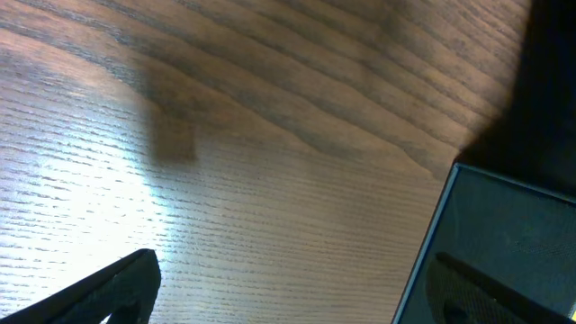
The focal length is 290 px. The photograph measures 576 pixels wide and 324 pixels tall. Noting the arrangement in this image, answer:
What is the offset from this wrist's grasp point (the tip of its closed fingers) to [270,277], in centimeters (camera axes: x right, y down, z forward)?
(-1.1, 3.4, 7.5)

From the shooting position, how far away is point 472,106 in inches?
7.07

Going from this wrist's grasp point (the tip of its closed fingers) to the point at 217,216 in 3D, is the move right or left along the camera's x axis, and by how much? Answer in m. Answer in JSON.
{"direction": "left", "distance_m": 0.037}

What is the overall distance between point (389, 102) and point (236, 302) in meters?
0.143

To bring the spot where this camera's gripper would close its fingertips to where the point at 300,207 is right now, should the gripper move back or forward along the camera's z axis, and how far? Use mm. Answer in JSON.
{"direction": "forward", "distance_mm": 68}

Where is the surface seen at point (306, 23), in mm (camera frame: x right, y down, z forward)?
(8, -65, 136)

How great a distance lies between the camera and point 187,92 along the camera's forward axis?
0.425ft

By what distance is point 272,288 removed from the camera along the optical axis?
17.3 centimetres

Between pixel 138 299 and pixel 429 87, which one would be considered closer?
pixel 138 299

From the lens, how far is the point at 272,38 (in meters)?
0.134

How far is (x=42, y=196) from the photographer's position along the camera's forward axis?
0.124 meters

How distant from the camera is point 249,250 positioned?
6.36 inches

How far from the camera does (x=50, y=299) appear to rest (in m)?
0.062

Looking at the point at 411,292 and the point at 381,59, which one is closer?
the point at 381,59

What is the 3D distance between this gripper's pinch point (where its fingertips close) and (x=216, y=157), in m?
0.068

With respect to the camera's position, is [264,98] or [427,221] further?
[427,221]

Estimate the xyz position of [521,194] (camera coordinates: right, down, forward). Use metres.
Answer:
(0.117, 0.017, 0.146)

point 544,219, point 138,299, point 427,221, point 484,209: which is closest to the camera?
point 138,299

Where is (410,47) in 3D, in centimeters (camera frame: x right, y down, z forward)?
(6.5, -6.2, 15.6)

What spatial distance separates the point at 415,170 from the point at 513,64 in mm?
90

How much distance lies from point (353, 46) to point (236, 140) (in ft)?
0.246

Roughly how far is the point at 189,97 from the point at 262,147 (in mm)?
41

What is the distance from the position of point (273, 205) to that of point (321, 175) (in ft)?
0.103

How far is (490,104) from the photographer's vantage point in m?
0.183

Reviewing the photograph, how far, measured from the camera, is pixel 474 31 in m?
0.165

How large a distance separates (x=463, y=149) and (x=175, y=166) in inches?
6.80

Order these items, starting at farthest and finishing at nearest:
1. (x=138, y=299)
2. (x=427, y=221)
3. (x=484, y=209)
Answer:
1. (x=427, y=221)
2. (x=484, y=209)
3. (x=138, y=299)
